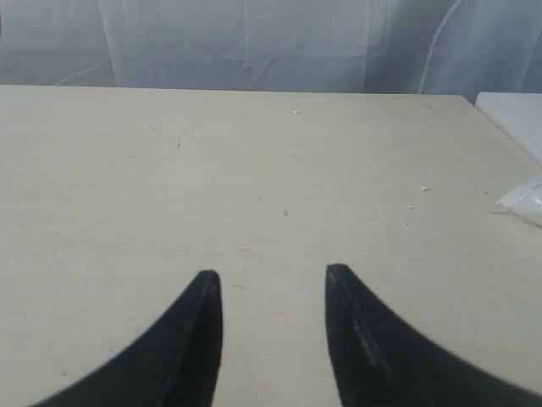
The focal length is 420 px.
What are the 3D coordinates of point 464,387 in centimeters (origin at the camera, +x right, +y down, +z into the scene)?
(2.8, 2.9, 6.1)

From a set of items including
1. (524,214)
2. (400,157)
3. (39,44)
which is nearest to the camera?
(524,214)

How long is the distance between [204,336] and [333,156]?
380 mm

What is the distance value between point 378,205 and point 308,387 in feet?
0.630

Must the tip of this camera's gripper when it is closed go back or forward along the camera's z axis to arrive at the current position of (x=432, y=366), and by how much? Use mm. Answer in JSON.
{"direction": "back", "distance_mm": 52}

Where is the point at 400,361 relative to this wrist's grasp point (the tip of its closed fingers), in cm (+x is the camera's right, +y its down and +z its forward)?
(2.0, -0.4, -5.0)

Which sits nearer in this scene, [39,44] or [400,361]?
[400,361]

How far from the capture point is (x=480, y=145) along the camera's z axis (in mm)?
495

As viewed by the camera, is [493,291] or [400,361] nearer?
[400,361]

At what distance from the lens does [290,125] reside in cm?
51.0

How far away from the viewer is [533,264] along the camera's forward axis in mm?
337

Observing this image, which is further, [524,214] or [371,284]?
[524,214]

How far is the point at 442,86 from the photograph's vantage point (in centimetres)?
65.7

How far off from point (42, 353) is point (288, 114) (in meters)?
0.373

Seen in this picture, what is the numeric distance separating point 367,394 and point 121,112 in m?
0.498

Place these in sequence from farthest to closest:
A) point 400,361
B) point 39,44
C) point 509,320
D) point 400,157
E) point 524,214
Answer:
point 39,44
point 400,157
point 524,214
point 509,320
point 400,361

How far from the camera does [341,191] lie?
40.5 centimetres

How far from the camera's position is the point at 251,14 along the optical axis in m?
0.593

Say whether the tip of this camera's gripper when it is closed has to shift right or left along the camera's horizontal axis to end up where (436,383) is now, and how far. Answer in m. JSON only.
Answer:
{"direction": "right", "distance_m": 0.023}

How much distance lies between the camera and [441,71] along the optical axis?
0.644m

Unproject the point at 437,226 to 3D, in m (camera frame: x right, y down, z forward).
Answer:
(0.147, 0.037, 0.368)

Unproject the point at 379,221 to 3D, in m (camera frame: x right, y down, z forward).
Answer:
(0.097, 0.032, 0.369)

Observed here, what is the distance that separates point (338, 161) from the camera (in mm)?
449

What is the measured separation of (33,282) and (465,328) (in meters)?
0.299

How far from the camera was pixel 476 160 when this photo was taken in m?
0.466

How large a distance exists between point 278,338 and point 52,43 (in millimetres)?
562

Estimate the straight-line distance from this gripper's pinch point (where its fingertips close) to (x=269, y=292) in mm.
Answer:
185
